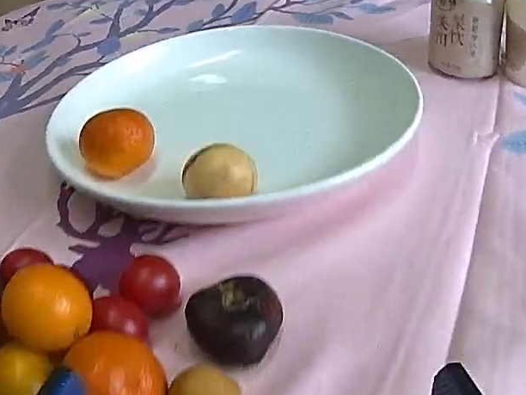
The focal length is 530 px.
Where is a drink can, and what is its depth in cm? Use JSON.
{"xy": [465, 21], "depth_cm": 38.8}
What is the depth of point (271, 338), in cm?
22.6
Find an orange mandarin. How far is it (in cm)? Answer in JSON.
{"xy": [117, 143], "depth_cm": 30.6}
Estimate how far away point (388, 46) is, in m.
0.48
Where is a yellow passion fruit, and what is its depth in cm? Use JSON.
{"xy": [220, 171], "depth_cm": 28.0}
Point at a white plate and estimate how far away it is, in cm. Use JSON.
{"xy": [302, 94], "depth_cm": 40.3}
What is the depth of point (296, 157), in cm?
34.0
